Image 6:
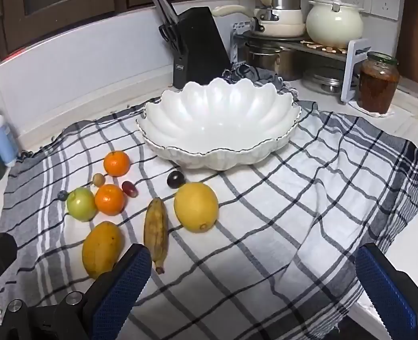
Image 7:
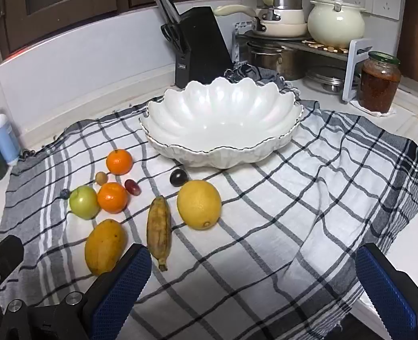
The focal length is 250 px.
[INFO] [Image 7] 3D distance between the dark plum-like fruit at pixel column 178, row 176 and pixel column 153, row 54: 483 mm
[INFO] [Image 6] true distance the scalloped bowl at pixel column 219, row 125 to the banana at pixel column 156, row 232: 283 mm
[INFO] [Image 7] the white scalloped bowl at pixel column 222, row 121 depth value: 510 mm
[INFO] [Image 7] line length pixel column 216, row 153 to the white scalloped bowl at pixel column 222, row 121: 203 mm
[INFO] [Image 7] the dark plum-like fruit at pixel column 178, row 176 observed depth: 369 mm
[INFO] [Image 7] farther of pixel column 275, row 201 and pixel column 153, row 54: Pixel column 153, row 54
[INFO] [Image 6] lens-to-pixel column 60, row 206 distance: 373 mm
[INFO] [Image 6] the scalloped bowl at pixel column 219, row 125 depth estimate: 502 mm
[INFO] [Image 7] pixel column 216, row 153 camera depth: 324 mm
